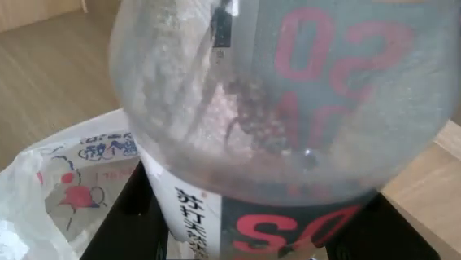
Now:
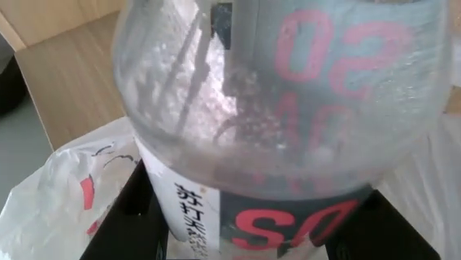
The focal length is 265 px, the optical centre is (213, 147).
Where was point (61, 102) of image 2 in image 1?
out of view
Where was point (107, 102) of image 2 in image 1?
[29, 109]
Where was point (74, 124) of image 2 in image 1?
out of view
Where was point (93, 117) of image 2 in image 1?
[16, 123]
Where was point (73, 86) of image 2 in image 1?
out of view
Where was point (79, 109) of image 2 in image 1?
out of view
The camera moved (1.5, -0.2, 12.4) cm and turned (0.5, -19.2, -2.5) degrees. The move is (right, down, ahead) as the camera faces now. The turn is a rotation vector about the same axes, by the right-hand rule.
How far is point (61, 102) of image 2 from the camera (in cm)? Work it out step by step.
Match in image 1: out of view, so can't triangulate
Depth ≈ 41.3 cm
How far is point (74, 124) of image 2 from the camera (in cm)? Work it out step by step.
Match in image 1: out of view, so can't triangulate
Depth ≈ 38.8 cm
